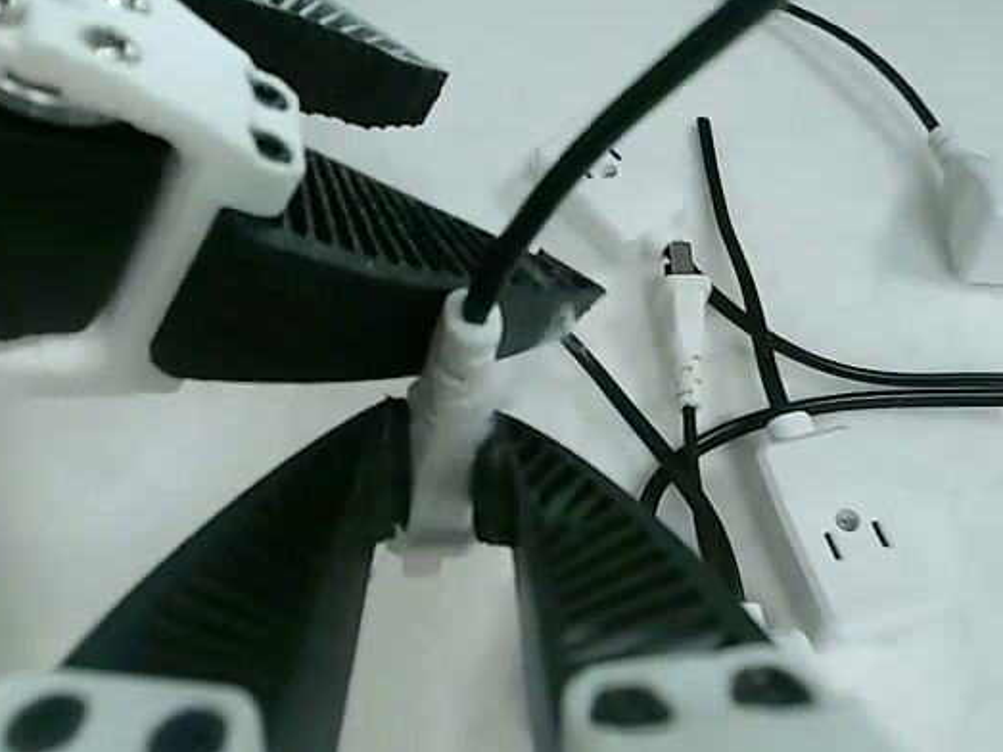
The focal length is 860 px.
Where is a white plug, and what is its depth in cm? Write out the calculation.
Position in the image: (854, 541)
Edge pixels: (806, 416), (887, 629)
Size in pixels = √((887 − 806)² + (629 − 416)²) = 228 px
True size ≈ 5.3 cm
Distance = focal length × true size ÷ size in pixels = 860 × 5.3 ÷ 228 = 20.0 cm
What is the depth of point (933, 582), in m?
0.20
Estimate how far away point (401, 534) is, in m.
0.13
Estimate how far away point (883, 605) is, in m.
0.20
